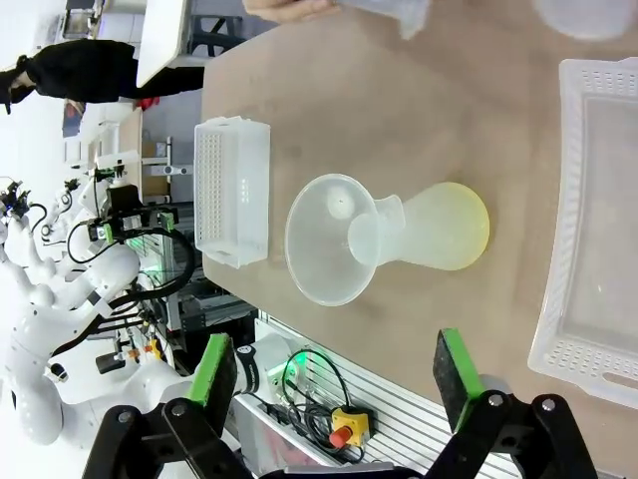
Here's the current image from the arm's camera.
Between point (348,201) and the little pale yellow-green liquid at (467,230), the lens is nearest to point (348,201).
Along the camera's viewing axis, point (484,435) is 7.9 centimetres out.
The distance between the camera and point (548,140) comes out to 32.1 centimetres.
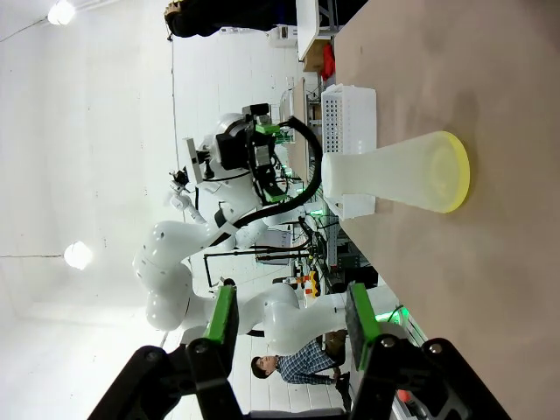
Between point (143,329) and point (324,328), the lens is nearest to point (324,328).
Along the camera's viewing axis, point (50,343) is 294.4 centimetres out.
The distance between the camera and the yellow liquid at (458,173) comes out to 34.2 centimetres.
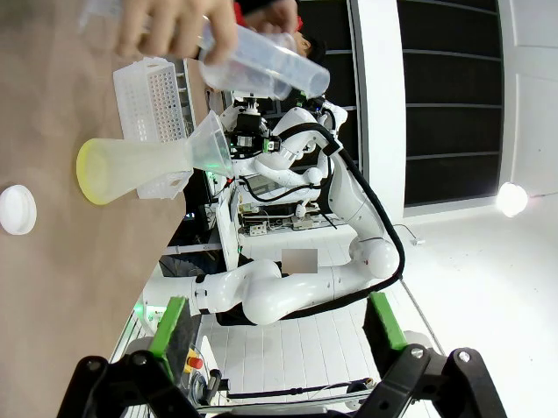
Between the flask at (139,165) and point (496,26), the lens is nearest to the flask at (139,165).
Along the camera's viewing axis, point (341,42) is 428.0 centimetres out.
The distance between the camera and point (363,144) comes out to 470.9 centimetres.
